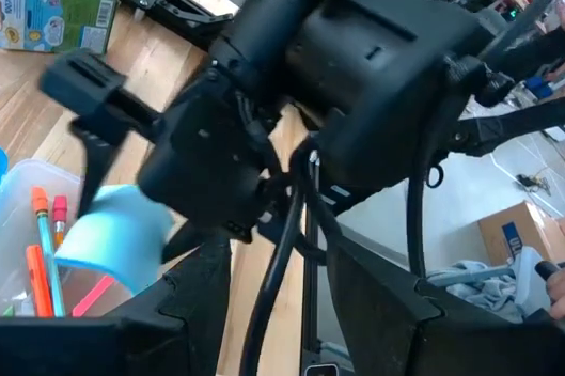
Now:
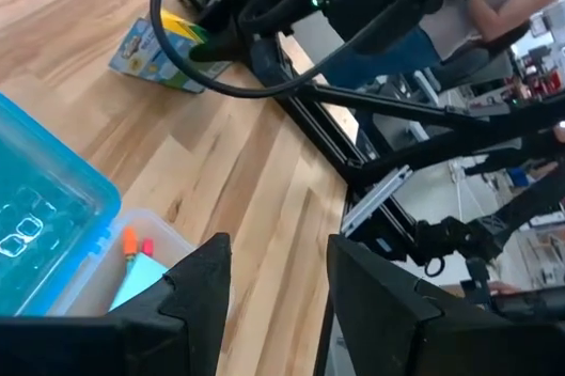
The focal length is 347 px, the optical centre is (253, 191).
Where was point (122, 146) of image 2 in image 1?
[18, 117]
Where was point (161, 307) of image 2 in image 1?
on the gripper
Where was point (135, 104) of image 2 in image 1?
[27, 75]
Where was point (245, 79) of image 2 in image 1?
[159, 35]
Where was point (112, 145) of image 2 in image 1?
[6, 117]
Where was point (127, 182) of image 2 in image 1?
[31, 148]
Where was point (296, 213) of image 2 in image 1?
hidden
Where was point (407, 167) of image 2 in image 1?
hidden
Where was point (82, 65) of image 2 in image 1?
out of view
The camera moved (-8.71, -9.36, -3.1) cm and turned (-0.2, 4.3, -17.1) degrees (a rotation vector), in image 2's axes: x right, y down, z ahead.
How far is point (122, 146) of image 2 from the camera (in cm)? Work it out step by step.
In image 1: (18, 117)
Lens distortion: small
Corrected for the turn = (18, 117) rotated by (0.2, -4.3, 17.1) degrees = (13, 38)
Parallax in x = 13 - 122 = -109 px
Pixels from centre = 13 - 253 = -240 px
Depth = (focal length * move right - pixels from centre * move ahead) / parallax = (347 * (-8.71) - (-240) * (-3.1)) / (-109) = (-3022.37 - 744) / (-109) = -3766.37 / (-109) = 34.6 cm
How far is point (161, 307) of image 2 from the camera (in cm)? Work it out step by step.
In image 1: it moves with the camera, so can't triangulate
Depth: about 6.1 cm
